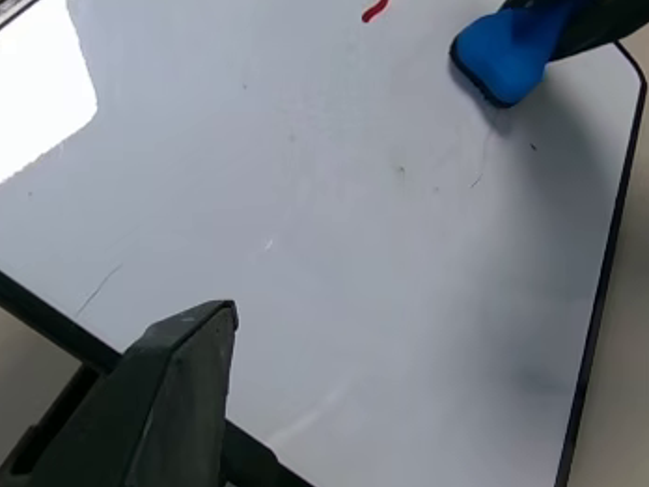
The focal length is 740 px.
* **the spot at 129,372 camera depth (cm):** 9.5
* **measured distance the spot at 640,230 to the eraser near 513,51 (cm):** 9.3
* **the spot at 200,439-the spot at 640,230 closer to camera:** spot at 200,439
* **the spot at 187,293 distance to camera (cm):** 17.9
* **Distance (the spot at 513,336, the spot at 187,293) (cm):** 11.2
